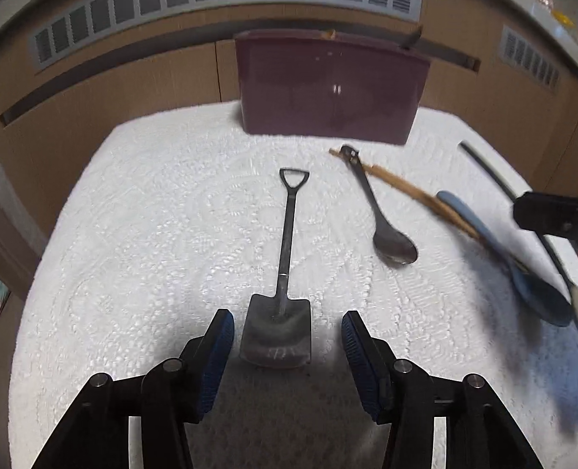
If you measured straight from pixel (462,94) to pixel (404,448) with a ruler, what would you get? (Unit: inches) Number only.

20.8

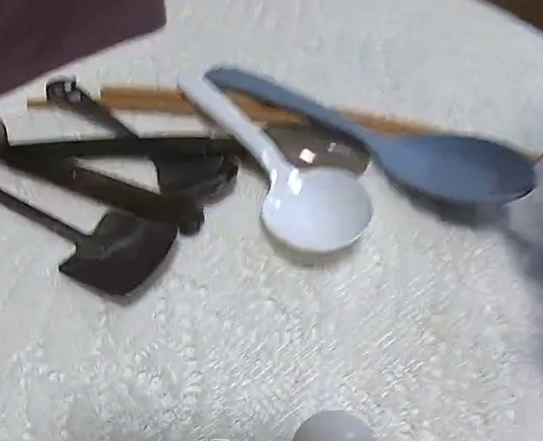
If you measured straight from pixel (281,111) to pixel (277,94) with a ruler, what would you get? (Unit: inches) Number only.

0.3

